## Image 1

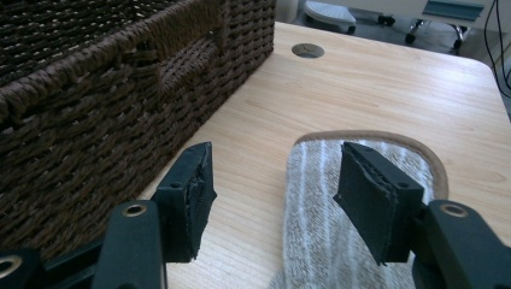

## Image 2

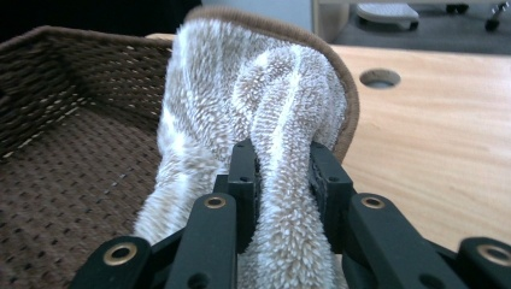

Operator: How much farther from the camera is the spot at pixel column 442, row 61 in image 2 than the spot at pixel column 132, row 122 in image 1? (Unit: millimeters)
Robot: 165 millimetres
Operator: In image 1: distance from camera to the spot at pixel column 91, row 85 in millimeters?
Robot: 149 millimetres
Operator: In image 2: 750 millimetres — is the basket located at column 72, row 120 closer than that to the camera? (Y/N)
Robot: Y
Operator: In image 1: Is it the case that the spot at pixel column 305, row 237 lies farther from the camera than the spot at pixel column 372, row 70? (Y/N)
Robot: N
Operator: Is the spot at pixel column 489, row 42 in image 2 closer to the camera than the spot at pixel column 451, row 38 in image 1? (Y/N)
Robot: Y
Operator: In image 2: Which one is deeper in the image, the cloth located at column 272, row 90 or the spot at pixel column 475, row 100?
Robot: the spot at pixel column 475, row 100
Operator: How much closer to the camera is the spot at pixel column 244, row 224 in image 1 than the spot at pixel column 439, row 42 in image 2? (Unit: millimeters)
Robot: 1285 millimetres
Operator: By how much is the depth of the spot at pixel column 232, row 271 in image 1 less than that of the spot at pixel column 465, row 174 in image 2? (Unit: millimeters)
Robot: 48 millimetres
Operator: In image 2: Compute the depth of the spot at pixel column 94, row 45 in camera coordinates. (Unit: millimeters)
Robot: 319 millimetres
